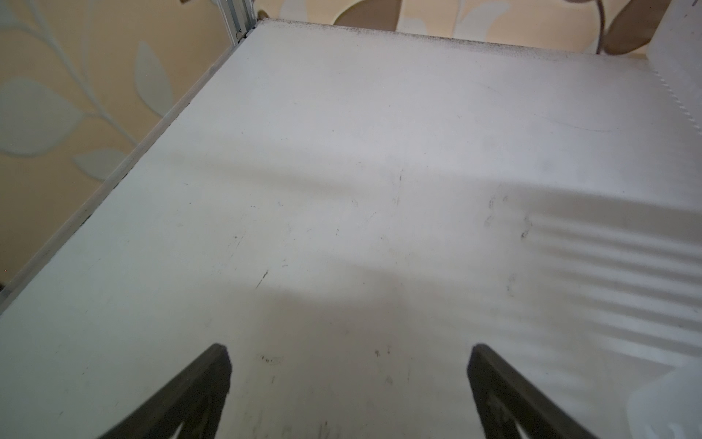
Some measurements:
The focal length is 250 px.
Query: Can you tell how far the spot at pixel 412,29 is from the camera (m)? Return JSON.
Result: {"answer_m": 0.357}
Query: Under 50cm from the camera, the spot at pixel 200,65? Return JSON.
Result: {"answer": true}
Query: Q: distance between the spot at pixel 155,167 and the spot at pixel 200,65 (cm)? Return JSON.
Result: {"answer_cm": 21.0}
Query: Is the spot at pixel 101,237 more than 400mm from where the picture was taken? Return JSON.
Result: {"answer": false}
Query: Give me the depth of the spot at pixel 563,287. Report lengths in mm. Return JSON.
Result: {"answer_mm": 153}
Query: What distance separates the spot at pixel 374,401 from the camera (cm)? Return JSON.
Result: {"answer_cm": 12.4}
